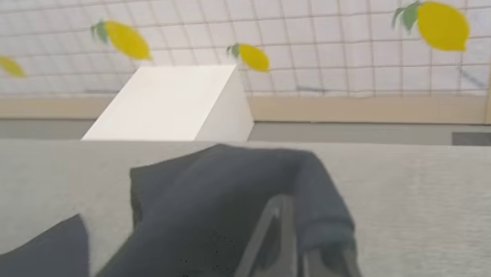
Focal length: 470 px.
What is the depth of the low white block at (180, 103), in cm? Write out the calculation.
True size: about 24.9 cm
Edge pixels: (111, 103), (247, 103)
Size in pixels = 247 - 111 = 136 px
Distance from the camera = focal length * true size / size in pixels = 470 * 24.9 / 136 = 86.1 cm
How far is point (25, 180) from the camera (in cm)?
38.3
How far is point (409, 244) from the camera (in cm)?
26.4
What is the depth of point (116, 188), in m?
0.350
